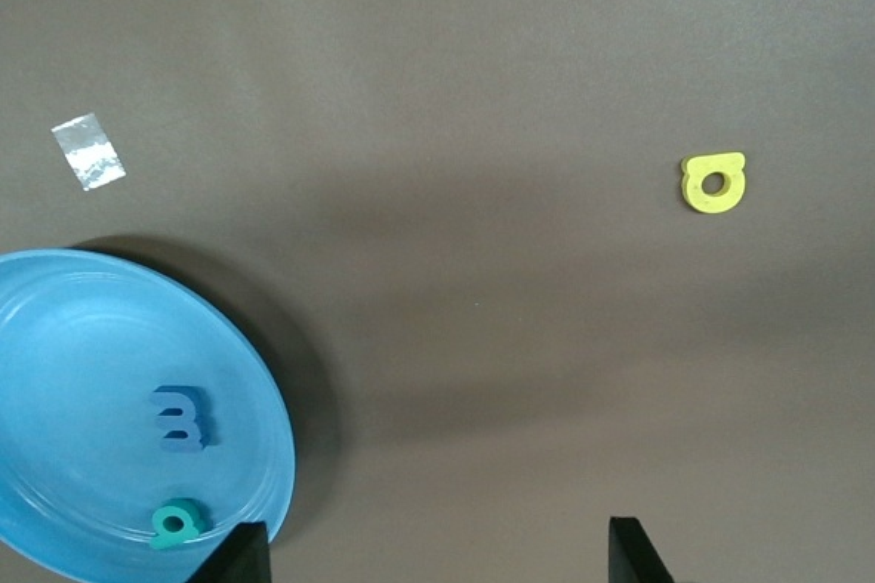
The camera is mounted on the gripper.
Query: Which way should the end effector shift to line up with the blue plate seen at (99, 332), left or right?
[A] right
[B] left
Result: B
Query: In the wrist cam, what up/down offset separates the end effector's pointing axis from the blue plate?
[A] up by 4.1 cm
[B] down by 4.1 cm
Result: A
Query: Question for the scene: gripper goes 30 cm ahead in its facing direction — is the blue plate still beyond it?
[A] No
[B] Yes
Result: A
